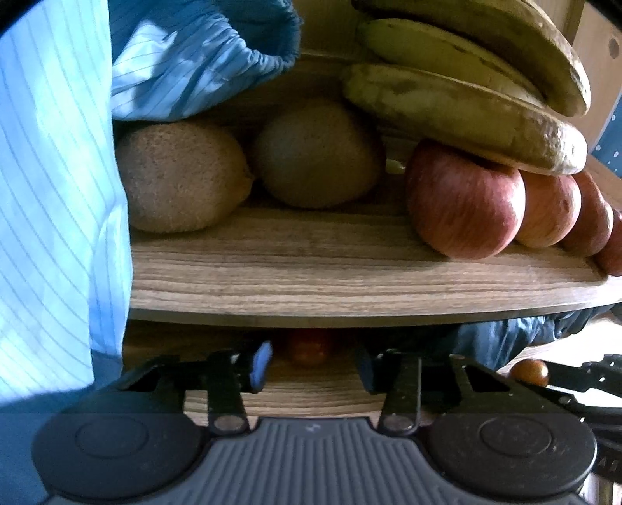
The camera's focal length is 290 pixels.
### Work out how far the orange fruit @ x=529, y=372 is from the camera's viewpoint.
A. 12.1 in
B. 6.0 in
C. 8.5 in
B

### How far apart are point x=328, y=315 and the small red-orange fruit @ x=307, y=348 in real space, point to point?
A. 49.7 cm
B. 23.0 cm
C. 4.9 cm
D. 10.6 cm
C

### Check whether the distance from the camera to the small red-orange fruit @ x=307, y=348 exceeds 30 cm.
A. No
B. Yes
A

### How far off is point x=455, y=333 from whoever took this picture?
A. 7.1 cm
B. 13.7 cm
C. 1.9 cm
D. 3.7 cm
B

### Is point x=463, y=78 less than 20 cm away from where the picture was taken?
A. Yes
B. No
A

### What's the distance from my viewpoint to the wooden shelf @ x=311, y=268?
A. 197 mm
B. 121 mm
B

